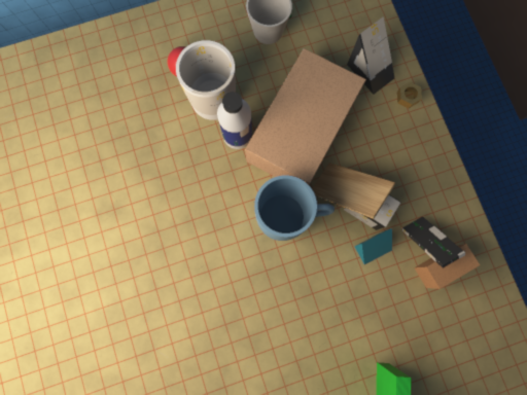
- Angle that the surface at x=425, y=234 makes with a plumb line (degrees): 48
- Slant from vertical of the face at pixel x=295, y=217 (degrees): 90
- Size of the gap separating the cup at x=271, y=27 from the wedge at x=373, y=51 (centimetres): 13
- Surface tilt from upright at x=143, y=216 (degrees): 90
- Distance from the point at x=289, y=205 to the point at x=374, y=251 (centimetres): 17
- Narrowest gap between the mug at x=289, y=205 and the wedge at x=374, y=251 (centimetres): 7
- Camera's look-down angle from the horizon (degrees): 80
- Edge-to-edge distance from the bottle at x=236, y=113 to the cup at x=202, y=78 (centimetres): 1
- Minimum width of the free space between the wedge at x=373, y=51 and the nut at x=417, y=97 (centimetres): 2
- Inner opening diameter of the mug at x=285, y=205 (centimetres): 8
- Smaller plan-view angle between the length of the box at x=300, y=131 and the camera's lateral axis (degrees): 61
